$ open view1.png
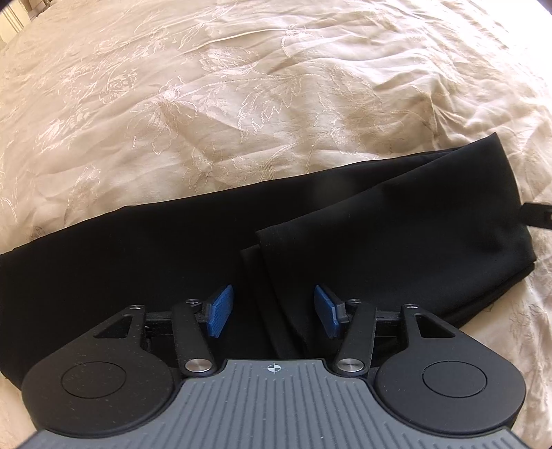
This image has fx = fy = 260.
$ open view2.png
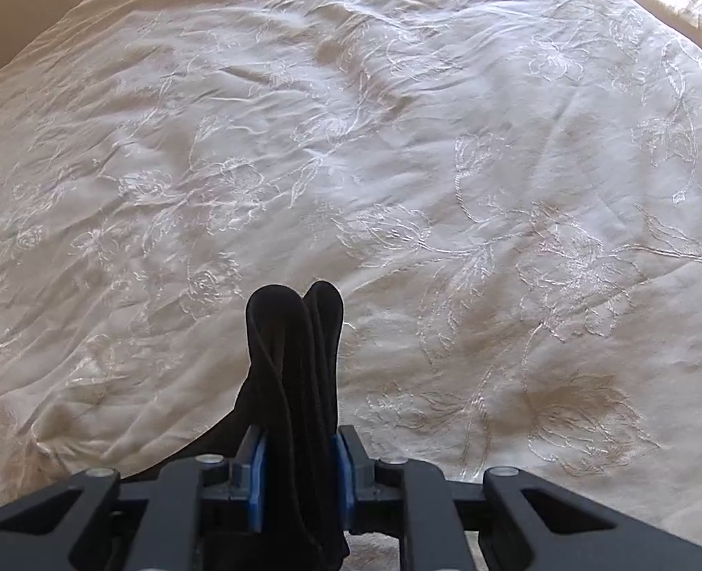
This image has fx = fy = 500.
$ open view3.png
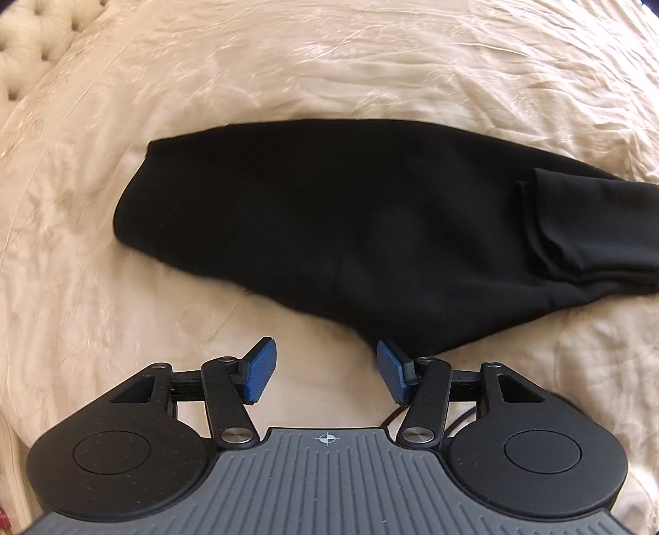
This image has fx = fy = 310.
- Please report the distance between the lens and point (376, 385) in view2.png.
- 26.5 cm
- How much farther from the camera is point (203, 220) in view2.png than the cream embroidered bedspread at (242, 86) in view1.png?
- 19.7 cm
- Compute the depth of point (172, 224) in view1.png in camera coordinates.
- 15.4 cm
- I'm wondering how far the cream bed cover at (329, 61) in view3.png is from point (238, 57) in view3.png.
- 14.1 cm
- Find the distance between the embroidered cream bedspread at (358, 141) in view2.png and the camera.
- 38.2 cm
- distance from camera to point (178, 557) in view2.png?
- 5.7 cm
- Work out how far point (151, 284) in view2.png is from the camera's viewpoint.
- 37.2 cm
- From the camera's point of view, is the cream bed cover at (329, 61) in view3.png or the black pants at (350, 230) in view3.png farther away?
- the cream bed cover
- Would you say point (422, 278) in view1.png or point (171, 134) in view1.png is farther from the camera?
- point (171, 134) in view1.png
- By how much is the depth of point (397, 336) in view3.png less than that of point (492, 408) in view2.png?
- 4.1 cm
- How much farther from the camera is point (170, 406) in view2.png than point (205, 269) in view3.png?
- 6.4 cm
